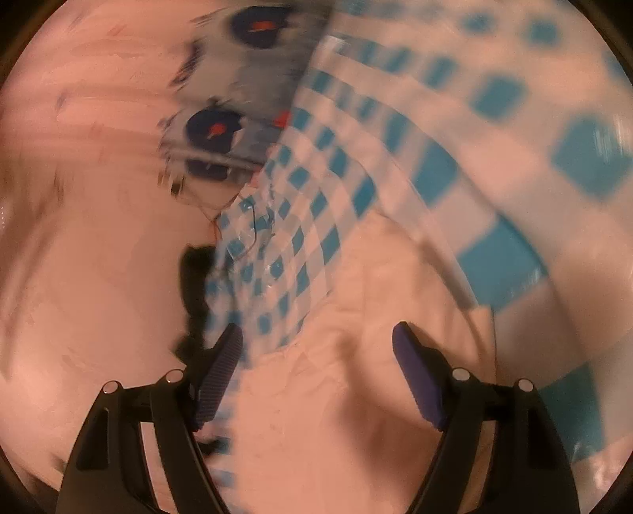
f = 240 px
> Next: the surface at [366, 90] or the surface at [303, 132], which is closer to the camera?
the surface at [366, 90]
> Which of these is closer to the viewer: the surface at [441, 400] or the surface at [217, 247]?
the surface at [441, 400]
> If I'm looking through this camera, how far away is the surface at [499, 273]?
5.0 inches
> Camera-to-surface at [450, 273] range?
6.6 inches
